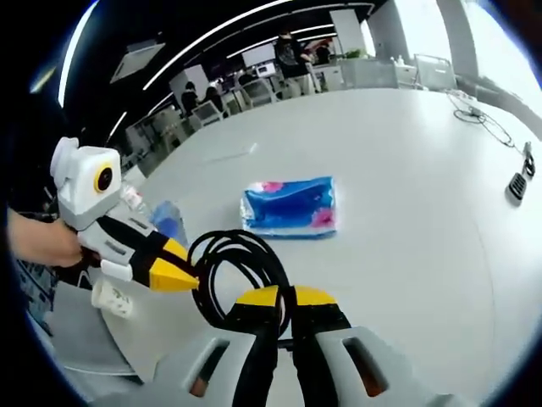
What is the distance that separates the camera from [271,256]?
0.468ft

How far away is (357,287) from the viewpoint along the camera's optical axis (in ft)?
0.524

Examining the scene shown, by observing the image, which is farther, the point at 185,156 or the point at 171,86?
the point at 171,86

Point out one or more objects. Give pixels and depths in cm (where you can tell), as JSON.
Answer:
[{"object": "cable", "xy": [224, 254]}, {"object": "thin cord", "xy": [478, 119]}, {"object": "blue packet", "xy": [167, 219], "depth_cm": 34.9}, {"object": "pack", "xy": [290, 206], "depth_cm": 24.9}, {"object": "paper cup", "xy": [114, 298]}]

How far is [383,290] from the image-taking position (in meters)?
0.147

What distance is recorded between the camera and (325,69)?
2167 millimetres

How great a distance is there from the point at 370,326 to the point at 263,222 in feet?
0.638

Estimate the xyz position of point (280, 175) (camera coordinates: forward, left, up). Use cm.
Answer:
(34.2, 0.4, 6.2)

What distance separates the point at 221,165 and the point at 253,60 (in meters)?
3.266

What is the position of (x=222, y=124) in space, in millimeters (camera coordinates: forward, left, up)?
(931, 355, 488)

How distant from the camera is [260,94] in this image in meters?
2.365

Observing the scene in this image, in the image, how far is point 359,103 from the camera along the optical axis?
0.539 m

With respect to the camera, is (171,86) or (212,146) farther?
(171,86)

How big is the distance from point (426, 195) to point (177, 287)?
325 mm

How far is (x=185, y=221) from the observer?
34.0cm

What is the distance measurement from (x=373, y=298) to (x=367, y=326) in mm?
29

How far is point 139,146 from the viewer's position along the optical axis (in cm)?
347.6

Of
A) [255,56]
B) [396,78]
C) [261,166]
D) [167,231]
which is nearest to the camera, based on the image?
[167,231]
